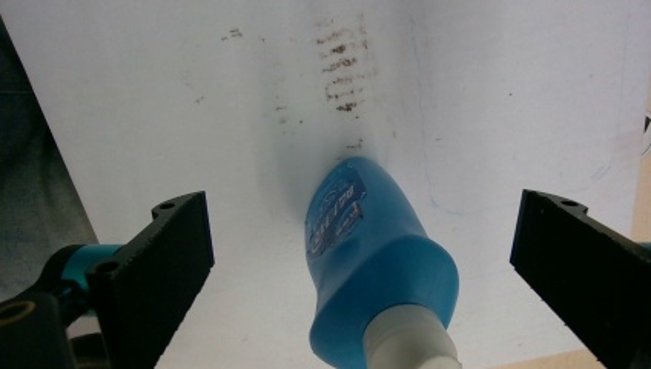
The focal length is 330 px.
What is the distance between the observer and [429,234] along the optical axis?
1.047ft

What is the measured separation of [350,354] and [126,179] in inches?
9.45

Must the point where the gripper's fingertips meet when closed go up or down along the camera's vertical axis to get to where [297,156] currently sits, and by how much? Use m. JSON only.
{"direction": "up", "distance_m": 0.031}

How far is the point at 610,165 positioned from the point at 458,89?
17.0cm

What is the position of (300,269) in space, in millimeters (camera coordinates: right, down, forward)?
(-24, 82, 318)

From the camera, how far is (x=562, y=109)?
0.958ft

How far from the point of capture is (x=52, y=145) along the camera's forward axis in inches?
14.24

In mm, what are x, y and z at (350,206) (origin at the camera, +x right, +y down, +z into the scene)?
(16, 14, 203)

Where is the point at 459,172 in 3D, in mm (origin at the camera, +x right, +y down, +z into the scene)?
(122, -10, 303)

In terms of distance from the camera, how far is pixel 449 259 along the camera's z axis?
14.5 centimetres

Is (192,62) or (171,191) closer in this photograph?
(192,62)

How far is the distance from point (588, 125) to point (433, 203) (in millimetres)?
154

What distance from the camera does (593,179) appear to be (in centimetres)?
31.4

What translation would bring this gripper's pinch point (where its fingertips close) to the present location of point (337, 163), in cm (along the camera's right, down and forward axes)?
(0.2, -2.4, 17.9)

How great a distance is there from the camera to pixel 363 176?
23.6cm

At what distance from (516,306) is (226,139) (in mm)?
339

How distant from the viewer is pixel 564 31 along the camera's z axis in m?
0.27

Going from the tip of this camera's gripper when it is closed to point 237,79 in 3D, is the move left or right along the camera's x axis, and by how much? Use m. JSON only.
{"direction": "left", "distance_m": 0.079}

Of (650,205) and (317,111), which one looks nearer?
(317,111)

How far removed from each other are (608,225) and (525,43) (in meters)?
0.20

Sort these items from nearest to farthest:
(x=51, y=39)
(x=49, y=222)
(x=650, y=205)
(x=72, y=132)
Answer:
(x=51, y=39)
(x=72, y=132)
(x=650, y=205)
(x=49, y=222)

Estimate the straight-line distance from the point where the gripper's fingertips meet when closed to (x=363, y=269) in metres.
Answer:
0.04

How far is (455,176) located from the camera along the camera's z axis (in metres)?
0.30

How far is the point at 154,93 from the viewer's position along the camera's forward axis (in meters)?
0.26

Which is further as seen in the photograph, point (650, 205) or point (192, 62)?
point (650, 205)

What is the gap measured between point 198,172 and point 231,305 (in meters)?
0.14

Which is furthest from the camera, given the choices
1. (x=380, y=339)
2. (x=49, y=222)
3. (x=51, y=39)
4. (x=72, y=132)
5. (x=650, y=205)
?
(x=49, y=222)
